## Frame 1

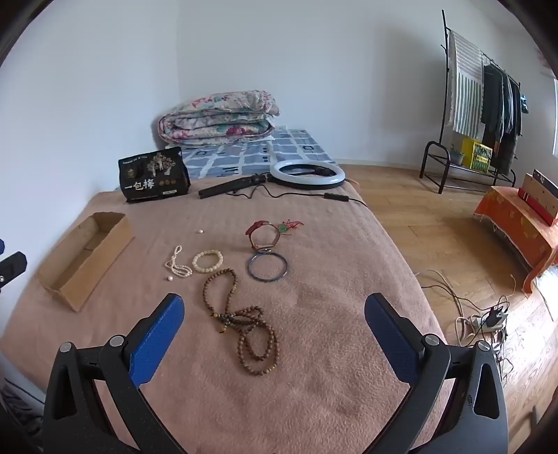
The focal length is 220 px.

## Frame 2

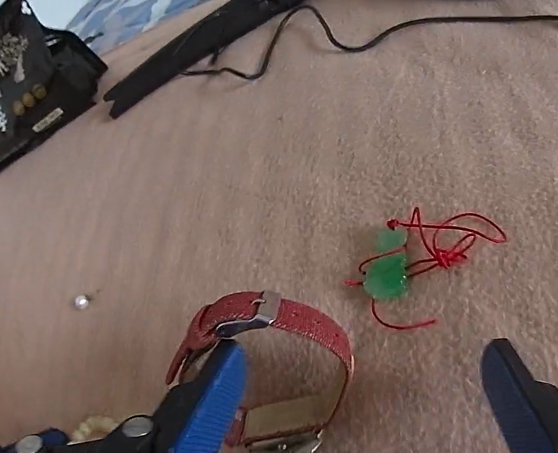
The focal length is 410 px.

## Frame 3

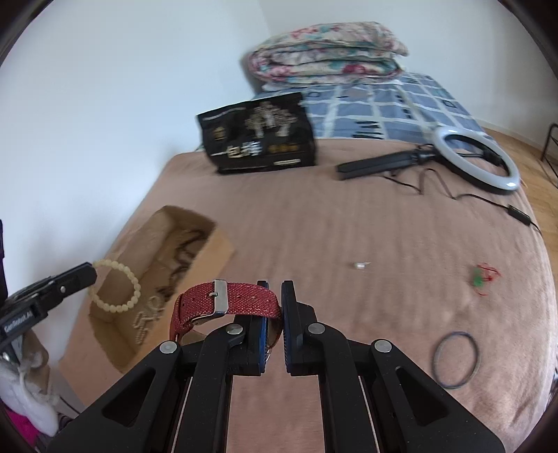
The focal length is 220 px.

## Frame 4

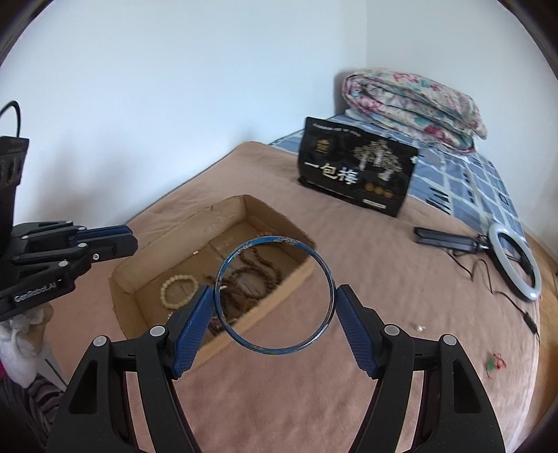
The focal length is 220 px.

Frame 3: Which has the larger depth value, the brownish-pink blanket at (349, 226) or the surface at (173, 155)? Of the brownish-pink blanket at (349, 226) and the surface at (173, 155), the one with the larger depth is the surface at (173, 155).
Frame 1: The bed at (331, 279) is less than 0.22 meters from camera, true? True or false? false
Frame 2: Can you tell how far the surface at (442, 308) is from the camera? The camera is separated from the surface at (442, 308) by 0.136 meters.
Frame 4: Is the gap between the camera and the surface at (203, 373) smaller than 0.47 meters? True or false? true
